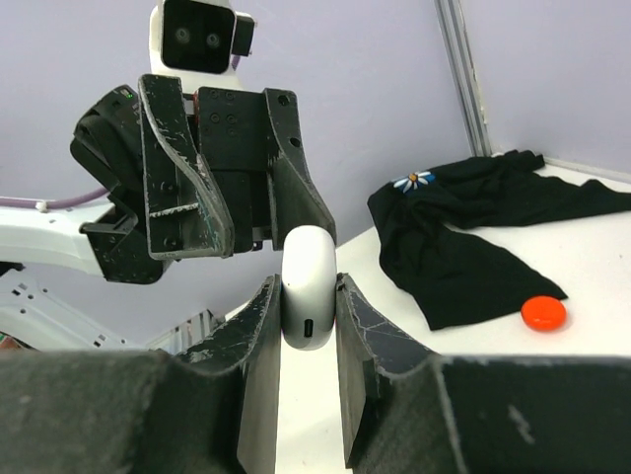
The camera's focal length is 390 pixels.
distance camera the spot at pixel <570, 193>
Maybe 24.7 in.
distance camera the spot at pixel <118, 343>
Maybe 19.0 in.
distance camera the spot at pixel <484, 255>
Maybe 23.2 in.
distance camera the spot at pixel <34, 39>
Maybe 22.1 in.
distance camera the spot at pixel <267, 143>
Maybe 9.2 in.
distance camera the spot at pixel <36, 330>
Maybe 16.7 in.
